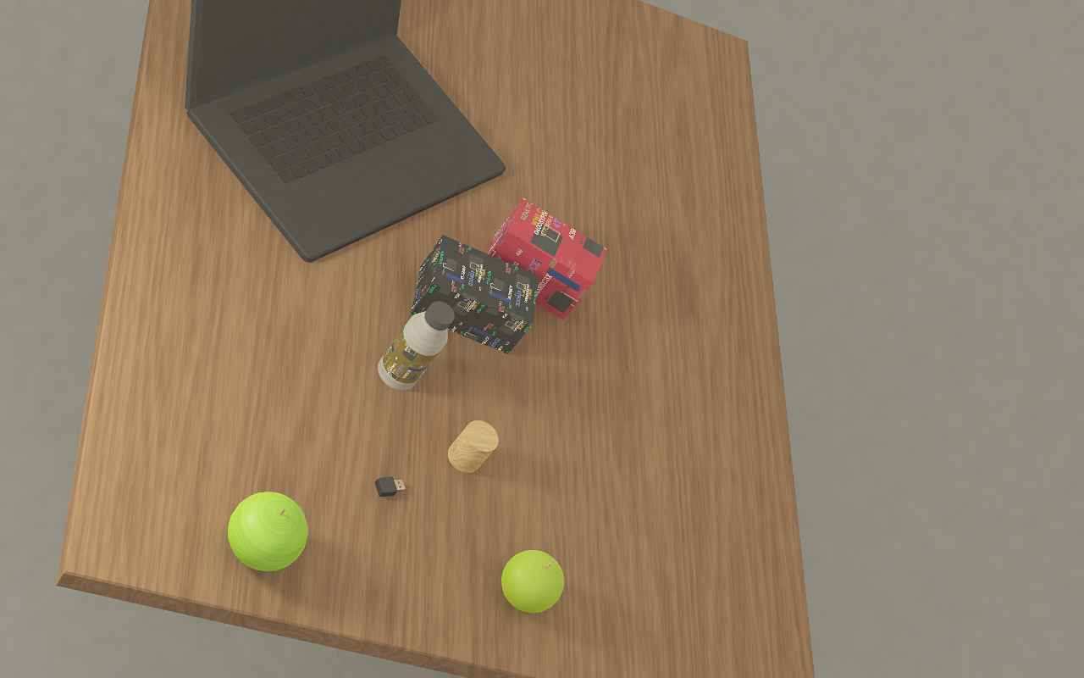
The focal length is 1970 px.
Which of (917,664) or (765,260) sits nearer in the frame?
(765,260)

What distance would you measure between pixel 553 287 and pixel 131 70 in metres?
1.10

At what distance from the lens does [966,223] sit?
396.6cm

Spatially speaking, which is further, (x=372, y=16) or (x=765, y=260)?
(x=765, y=260)

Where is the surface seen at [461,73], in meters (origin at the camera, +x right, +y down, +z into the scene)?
(-0.105, -0.345, 2.555)

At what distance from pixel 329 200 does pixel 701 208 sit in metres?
0.56

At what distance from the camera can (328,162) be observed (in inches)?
92.02

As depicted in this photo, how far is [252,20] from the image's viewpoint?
229.3cm

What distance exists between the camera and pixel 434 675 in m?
2.78

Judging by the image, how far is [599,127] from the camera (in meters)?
2.62

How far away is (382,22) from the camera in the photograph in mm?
2486

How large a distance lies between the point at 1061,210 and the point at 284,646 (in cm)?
216.7

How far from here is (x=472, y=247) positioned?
238.8cm

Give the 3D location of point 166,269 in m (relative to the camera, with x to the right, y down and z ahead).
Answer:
(-0.411, -0.076, 2.152)

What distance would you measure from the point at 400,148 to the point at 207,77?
0.26 m

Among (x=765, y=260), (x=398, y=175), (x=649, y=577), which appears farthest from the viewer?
(x=765, y=260)

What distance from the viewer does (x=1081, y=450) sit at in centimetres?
372.8
